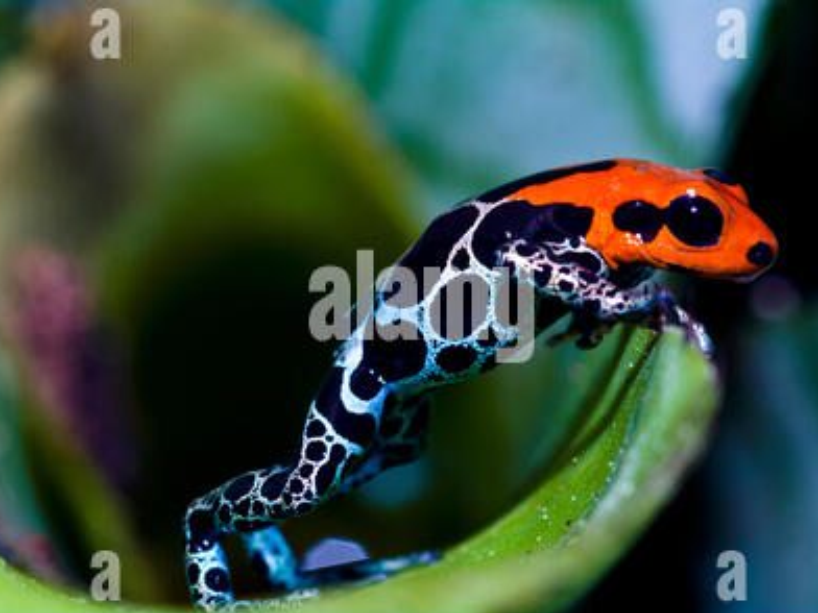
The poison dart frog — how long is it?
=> Roughly 21mm at its longest.
